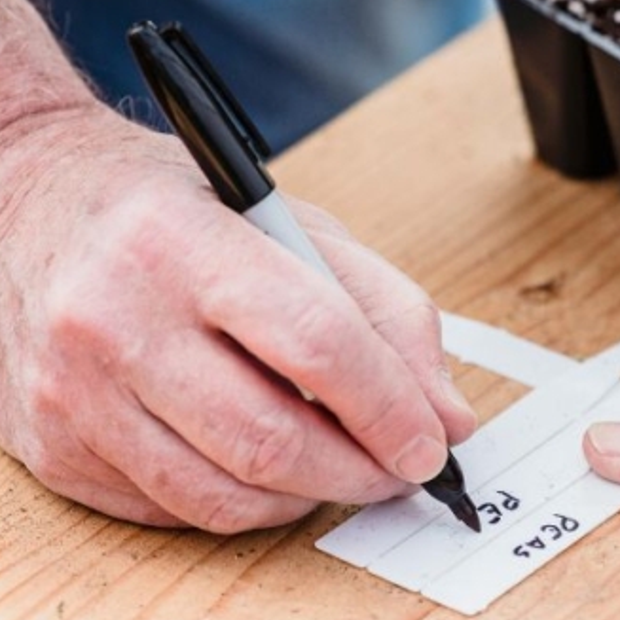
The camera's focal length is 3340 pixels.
Tell me whether the black permanent marker seen at <245, 171> is closer to the camera than the surface at <537, 224>.
A: No
B: Yes
B
Checking: how far is the black plastic seedling tray seen at <617, 82> from my camera right now?
A: 13.7 inches
B: 30.3 inches
C: 20.4 inches
D: 45.1 inches
B
Let me know the depth of the surface at <541, 437>.
A: 28.1 inches
B: 41.6 inches
A
